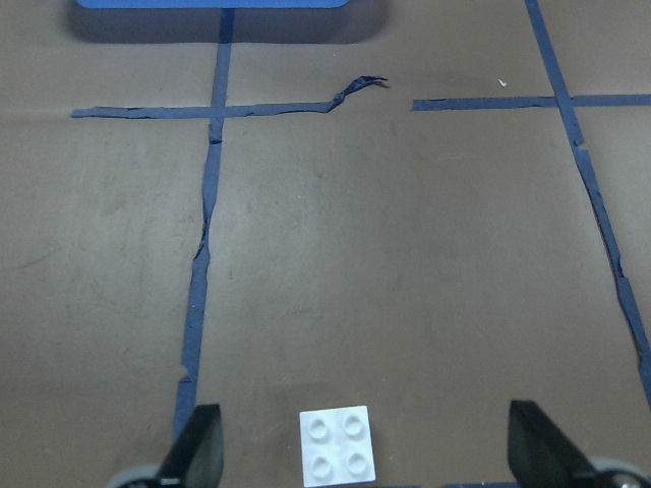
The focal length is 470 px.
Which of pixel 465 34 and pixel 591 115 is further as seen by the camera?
pixel 465 34

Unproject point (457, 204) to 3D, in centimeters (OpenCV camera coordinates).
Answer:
(7.8, -2.2, 29.3)

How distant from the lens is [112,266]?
27.8 cm

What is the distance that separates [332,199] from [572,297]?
150 mm

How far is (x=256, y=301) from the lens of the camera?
26.7cm

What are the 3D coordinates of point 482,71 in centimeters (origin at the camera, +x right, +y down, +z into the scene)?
(11.0, -12.3, 34.1)

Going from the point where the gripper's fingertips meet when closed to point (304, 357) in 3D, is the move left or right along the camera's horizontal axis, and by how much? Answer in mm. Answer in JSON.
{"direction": "left", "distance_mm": 25}

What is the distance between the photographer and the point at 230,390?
9.67 inches

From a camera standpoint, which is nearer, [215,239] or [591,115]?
[215,239]

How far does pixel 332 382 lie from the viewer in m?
0.247

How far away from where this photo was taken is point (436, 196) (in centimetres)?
29.6

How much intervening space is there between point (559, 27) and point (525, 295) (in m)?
0.226

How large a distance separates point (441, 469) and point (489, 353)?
0.211 feet

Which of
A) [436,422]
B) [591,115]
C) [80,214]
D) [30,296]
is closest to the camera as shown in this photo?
[436,422]

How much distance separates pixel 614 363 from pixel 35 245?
338 millimetres

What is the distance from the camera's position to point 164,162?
31.1cm

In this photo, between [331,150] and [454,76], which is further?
[454,76]

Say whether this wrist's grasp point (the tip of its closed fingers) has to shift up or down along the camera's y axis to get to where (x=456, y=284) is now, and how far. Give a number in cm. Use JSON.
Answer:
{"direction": "up", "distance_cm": 3.5}

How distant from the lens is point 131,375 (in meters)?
0.250

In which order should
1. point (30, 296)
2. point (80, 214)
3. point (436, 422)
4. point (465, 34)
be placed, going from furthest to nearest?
point (465, 34) → point (80, 214) → point (30, 296) → point (436, 422)

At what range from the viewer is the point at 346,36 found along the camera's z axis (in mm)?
359

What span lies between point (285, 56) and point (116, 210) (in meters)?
0.166

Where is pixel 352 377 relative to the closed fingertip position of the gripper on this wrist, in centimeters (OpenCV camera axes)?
(0.0, 1.2, 8.8)

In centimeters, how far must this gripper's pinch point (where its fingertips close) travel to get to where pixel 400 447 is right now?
8.7

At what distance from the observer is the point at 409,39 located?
1.171 ft

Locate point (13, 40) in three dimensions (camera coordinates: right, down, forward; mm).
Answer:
(-248, -157, 364)

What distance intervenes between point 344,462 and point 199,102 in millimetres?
252
